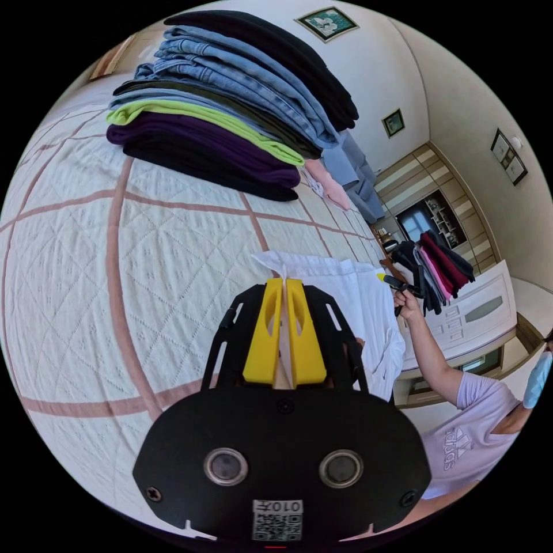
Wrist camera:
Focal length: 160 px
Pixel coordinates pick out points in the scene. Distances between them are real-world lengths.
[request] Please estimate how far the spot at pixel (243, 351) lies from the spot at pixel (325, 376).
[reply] The distance is about 39 millimeters.
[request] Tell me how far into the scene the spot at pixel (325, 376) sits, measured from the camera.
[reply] The camera is 60 millimeters from the spot at pixel (325, 376).
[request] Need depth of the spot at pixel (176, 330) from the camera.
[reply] 115 millimeters, roughly.
